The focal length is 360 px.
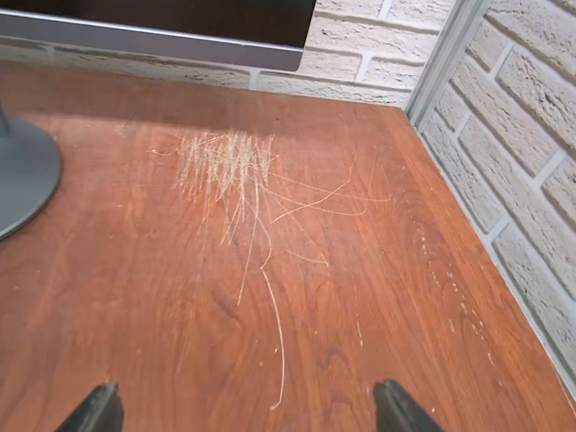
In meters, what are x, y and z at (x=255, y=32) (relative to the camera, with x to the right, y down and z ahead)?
(-0.022, -0.110, 0.224)

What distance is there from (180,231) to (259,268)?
8.2 cm

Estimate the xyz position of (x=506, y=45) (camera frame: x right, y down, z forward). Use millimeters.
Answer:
(279, -207, 490)

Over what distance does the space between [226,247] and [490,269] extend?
0.279 m

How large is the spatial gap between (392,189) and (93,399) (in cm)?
41.8

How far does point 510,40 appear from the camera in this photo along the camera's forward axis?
0.484 meters

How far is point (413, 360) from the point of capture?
12.25 inches

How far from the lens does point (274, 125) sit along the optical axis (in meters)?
0.490

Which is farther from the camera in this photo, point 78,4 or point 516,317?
point 516,317

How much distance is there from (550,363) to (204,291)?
1.007ft

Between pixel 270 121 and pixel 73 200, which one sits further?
pixel 270 121

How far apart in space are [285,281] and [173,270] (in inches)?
3.95

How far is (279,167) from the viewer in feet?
1.416

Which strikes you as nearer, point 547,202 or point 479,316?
point 479,316

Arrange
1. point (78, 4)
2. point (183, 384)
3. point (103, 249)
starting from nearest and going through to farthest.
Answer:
point (78, 4), point (183, 384), point (103, 249)

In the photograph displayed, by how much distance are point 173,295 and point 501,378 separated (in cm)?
27.9

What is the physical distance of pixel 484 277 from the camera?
395 millimetres

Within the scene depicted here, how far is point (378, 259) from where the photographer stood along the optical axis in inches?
14.75

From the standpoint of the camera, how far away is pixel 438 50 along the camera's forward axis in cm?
56.7

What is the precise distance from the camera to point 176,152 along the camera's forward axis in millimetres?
409

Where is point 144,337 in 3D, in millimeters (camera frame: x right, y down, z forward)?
(-111, 86, 266)

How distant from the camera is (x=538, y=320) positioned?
43.1 cm

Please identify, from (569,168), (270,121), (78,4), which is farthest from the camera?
(270,121)
